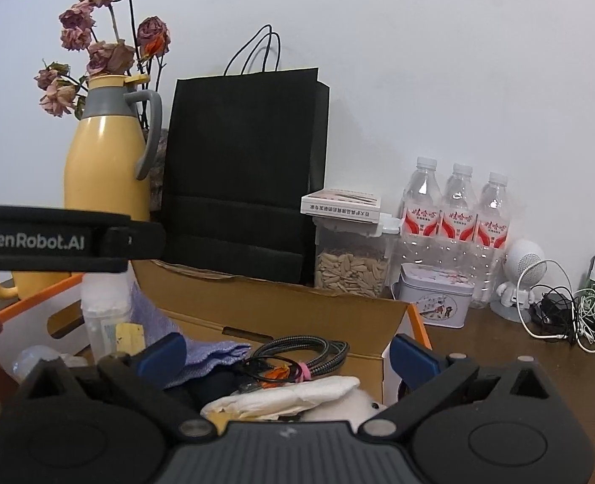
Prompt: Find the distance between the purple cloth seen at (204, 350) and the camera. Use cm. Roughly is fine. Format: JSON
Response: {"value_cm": 21}

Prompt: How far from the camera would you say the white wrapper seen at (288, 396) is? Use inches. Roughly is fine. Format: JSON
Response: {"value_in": 6}

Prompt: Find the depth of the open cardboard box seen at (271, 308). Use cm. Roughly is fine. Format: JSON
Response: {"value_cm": 32}

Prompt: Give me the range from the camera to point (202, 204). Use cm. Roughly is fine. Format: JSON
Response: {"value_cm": 47}

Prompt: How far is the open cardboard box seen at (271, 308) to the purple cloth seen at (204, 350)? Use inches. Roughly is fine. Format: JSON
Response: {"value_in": 5}

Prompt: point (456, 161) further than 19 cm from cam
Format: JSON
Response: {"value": true}

